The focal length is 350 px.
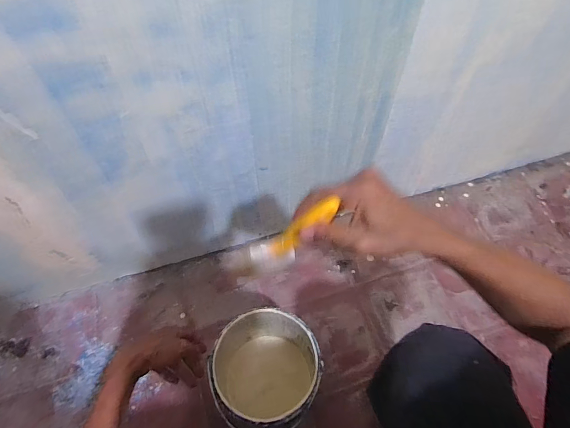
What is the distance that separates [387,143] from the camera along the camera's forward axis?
0.767m

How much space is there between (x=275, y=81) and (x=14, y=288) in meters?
0.716

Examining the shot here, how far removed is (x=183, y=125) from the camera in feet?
1.857

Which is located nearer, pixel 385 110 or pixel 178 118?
pixel 178 118

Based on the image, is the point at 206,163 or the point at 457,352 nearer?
the point at 457,352

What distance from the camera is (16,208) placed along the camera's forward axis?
23.10 inches

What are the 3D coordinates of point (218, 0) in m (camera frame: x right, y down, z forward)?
(-0.083, -0.267, 0.437)

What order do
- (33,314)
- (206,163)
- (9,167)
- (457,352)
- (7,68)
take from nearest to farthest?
(457,352) < (7,68) < (9,167) < (206,163) < (33,314)

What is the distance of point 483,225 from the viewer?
0.934 m

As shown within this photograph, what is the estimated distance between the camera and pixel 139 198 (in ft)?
2.212

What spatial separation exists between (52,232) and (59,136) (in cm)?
23.0

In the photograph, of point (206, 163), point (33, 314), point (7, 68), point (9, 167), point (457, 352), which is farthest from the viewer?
point (33, 314)

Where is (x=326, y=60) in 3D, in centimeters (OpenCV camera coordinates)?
(6.6, -24.4, 55.8)

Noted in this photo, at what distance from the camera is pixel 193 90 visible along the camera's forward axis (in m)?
0.527

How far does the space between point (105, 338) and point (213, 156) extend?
472 mm

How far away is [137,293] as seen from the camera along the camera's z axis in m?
0.823

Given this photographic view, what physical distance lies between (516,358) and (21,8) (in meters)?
1.001

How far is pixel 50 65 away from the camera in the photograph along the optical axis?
0.436 m

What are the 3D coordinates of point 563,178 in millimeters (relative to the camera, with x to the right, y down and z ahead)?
(823, -106, 1031)

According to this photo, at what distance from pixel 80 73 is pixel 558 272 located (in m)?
1.064

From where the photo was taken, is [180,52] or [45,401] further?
[45,401]

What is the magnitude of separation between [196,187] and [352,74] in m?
0.359

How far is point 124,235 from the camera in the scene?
0.729 meters
